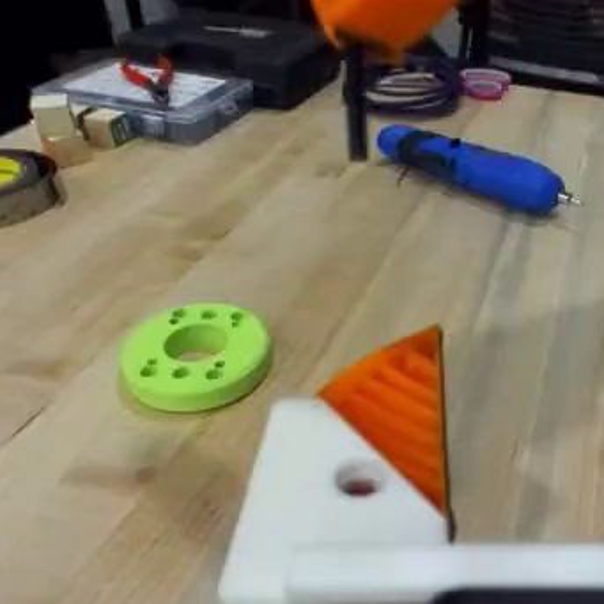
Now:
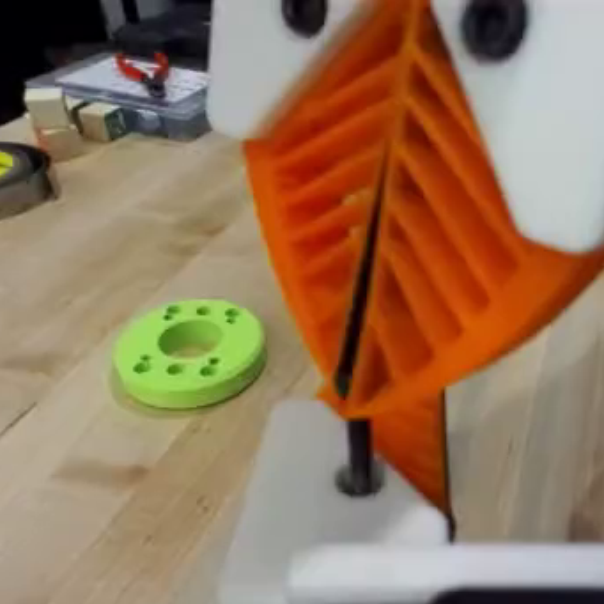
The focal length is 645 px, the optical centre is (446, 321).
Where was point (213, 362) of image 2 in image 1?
[218, 365]
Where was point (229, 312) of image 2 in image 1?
[234, 316]
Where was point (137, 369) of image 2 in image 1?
[143, 373]
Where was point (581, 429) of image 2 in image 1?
[586, 429]
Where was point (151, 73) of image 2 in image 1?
[155, 78]
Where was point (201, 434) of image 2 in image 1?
[207, 437]
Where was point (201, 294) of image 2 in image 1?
[206, 298]
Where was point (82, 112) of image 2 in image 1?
[87, 118]
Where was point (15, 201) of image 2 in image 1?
[22, 207]
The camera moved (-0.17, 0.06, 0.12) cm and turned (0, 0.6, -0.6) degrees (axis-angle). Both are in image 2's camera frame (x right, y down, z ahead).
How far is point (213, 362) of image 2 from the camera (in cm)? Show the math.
In image 1: (218, 365)
Lens distortion: small
Without the rotation = (218, 365) rotated by (0, -0.6, 0.6) degrees = (210, 363)
Parallax in x = 210 - 213 = -3 px, too small to triangulate
Estimated depth ≈ 38.9 cm
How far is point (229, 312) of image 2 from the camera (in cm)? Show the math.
In image 1: (234, 316)
Lens distortion: small
Without the rotation = (234, 316) rotated by (0, -0.6, 0.6) degrees = (227, 314)
Parallax in x = 227 - 229 = -2 px, too small to triangulate
Estimated depth ≈ 42.7 cm
